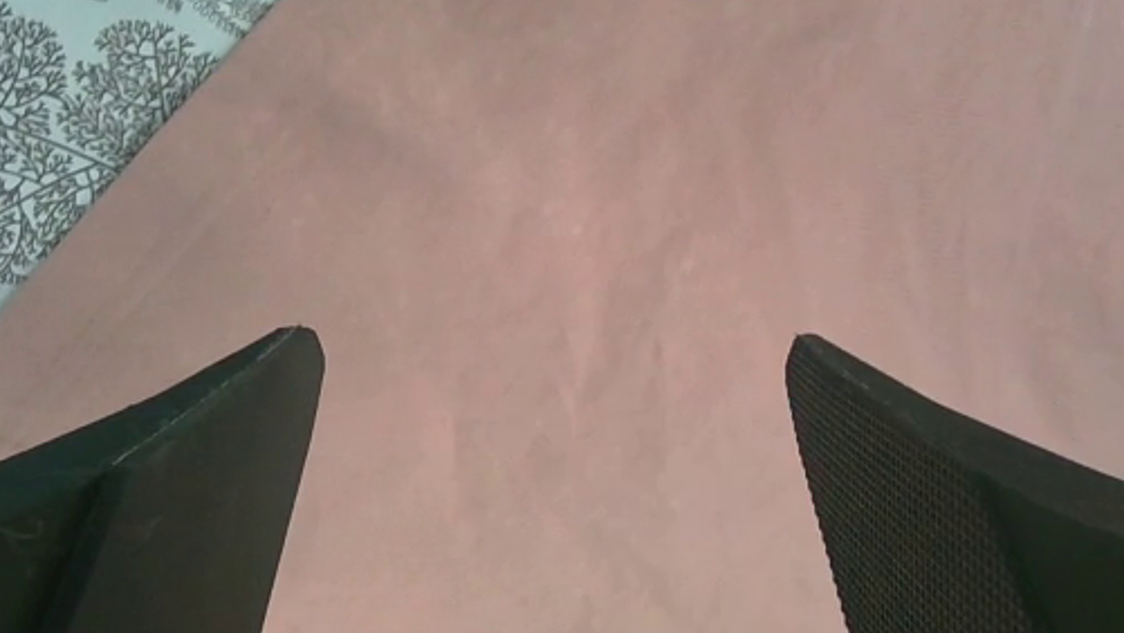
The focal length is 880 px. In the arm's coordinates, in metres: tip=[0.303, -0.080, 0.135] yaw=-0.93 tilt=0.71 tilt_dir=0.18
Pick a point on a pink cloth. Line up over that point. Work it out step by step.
Pink cloth: pixel (849, 21)
Where the gripper would land: (408, 208)
Error right in the picture ~ 0.145 m
Error up in the picture ~ 0.053 m
Picture right, in the arm's axes = (cos(yaw), sin(yaw)) = (cos(-0.93), sin(-0.93)) = (0.598, -0.802)
Picture up, in the arm's axes = (-sin(yaw), cos(yaw)) = (0.802, 0.598)
Move = error right * picture right + error up * picture up = 0.145 * (0.598, -0.802) + 0.053 * (0.802, 0.598) = (0.129, -0.085) m
Target = tip + move = (0.303, -0.080) + (0.129, -0.085) = (0.432, -0.165) m
Distance to move = sqrt(0.129**2 + (-0.085)**2) = 0.154 m
Lined up to begin with (within 0.02 m)? 0.154 >= 0.02, so no
